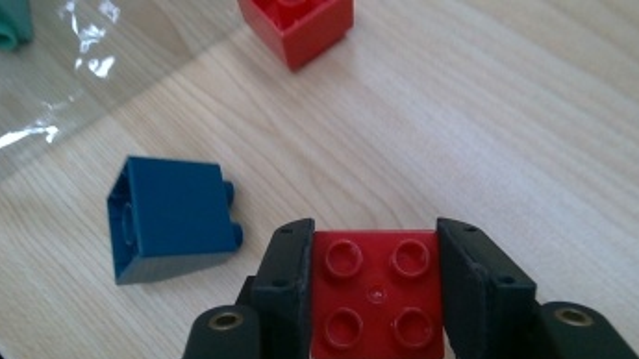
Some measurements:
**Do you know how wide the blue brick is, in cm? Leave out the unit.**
4.2

